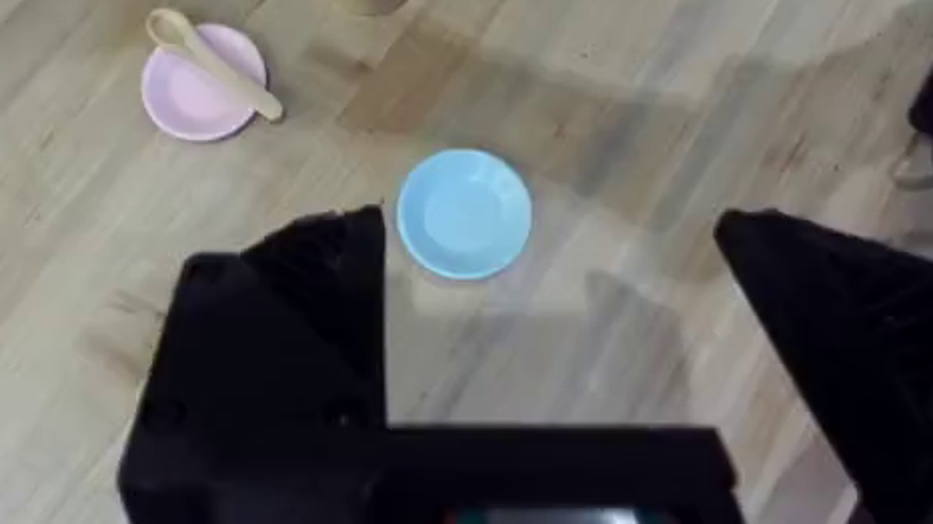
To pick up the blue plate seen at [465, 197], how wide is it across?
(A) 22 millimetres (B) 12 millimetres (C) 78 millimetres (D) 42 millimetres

C

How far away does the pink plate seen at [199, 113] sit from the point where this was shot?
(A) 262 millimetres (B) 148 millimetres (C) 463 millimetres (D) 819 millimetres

C

